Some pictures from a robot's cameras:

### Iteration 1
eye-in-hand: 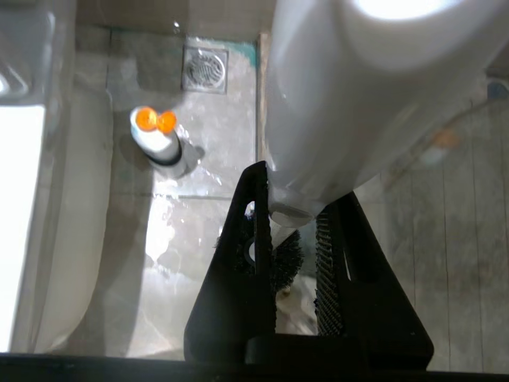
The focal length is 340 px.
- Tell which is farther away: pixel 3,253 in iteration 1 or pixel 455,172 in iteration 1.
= pixel 455,172 in iteration 1
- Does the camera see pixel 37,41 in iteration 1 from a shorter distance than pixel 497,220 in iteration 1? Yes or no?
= Yes

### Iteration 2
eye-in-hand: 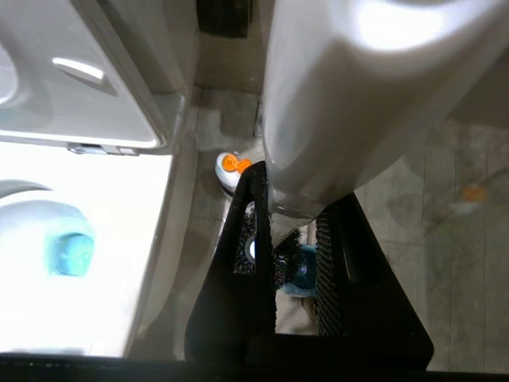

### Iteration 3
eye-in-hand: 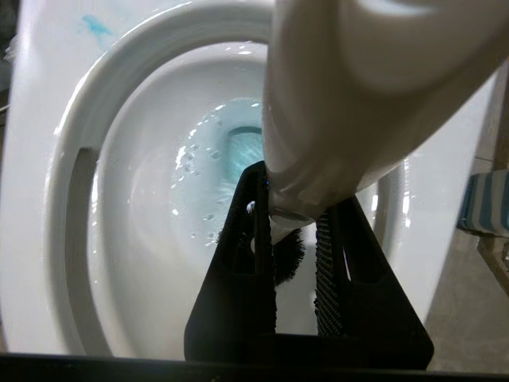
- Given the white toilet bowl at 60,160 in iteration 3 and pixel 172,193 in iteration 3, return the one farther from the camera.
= pixel 172,193 in iteration 3
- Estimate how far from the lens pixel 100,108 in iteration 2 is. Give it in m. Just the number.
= 0.371
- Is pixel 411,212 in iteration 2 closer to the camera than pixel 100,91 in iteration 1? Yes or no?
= No
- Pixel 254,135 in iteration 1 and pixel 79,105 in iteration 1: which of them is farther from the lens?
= pixel 254,135 in iteration 1
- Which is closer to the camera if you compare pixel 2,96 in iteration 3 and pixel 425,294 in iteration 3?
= pixel 425,294 in iteration 3
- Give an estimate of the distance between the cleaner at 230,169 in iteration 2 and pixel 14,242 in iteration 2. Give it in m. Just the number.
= 0.394
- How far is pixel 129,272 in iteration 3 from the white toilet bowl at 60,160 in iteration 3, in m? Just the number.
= 0.146
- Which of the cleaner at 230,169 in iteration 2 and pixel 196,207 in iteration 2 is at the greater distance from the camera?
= pixel 196,207 in iteration 2
